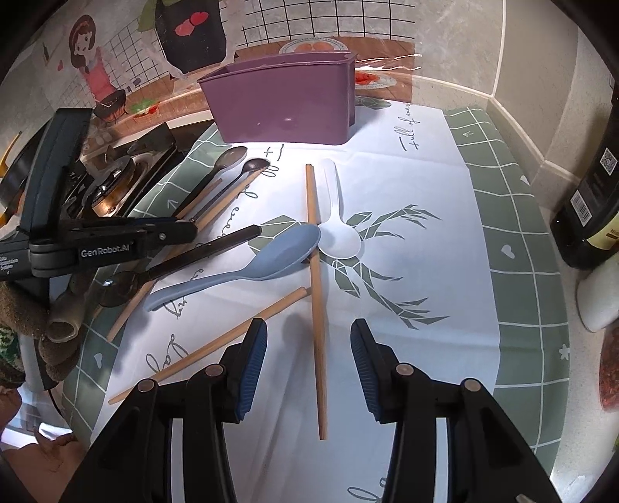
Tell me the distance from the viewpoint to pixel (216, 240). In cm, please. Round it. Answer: Approximately 20 cm.
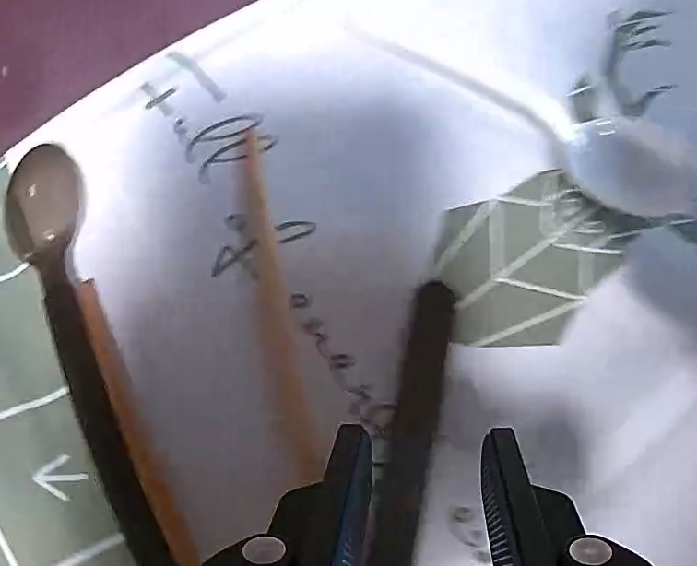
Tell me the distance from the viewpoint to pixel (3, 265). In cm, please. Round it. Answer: Approximately 17 cm.
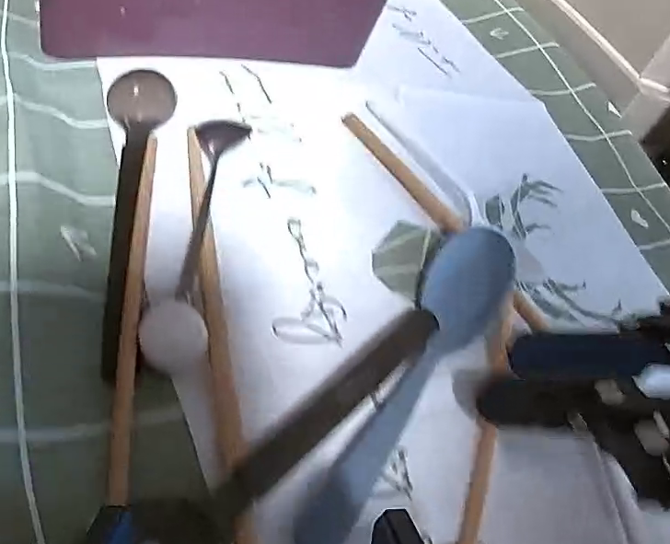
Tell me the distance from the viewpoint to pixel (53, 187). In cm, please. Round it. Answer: Approximately 19 cm.
